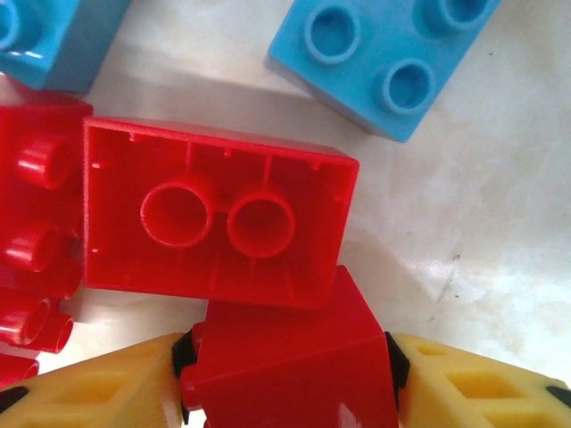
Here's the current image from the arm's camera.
The estimated depth of point (x=527, y=357) from the camera is 0.115 meters.
The upturned red brick @ (x=214, y=214) sits 0.068 meters from the camera.
The Euclidean distance from the upturned red brick @ (x=214, y=214) to point (x=527, y=357) measures 0.115 meters.
Depth comparison of point (x=311, y=397) and point (x=406, y=182): the farther is point (x=406, y=182).
The distance between the lens and point (x=495, y=109) is 0.087 meters.
Measured point to point, point (x=406, y=182) and point (x=308, y=229) are 0.033 meters apart.
Along the optical axis, point (x=434, y=317) lies beyond point (x=308, y=229) by 0.031 meters.
